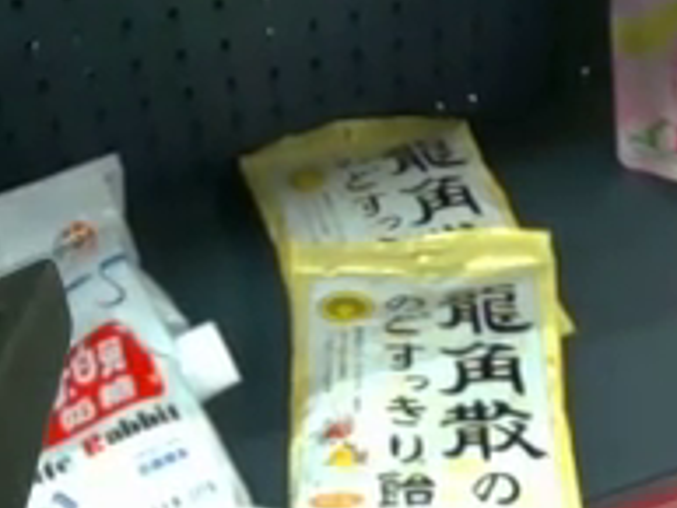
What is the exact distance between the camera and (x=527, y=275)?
0.562 metres

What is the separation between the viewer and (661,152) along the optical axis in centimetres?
63.0

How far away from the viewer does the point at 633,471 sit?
498mm

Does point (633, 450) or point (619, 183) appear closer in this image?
point (633, 450)

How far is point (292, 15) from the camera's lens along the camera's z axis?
0.619 meters

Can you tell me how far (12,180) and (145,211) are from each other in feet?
0.230

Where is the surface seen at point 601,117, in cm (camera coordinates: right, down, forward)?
(15.6, -8.0, 68.0)

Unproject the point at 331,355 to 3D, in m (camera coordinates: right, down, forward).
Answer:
(-0.002, 0.047, 0.525)

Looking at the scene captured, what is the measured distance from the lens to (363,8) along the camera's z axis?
2.062 feet

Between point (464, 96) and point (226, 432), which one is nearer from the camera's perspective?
point (226, 432)

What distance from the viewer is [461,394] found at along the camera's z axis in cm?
50.4

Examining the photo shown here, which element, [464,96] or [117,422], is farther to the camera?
[464,96]

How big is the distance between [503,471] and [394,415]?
55 millimetres

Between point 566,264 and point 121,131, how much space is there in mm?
246

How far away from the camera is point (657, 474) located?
0.497 metres

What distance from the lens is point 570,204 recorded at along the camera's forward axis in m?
0.629

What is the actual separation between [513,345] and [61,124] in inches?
10.42

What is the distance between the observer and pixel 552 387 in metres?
0.503

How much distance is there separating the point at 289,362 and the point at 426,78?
207mm

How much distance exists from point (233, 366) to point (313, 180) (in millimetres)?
126

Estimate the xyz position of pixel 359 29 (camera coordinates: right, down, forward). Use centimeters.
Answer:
(1.3, -11.9, 63.5)
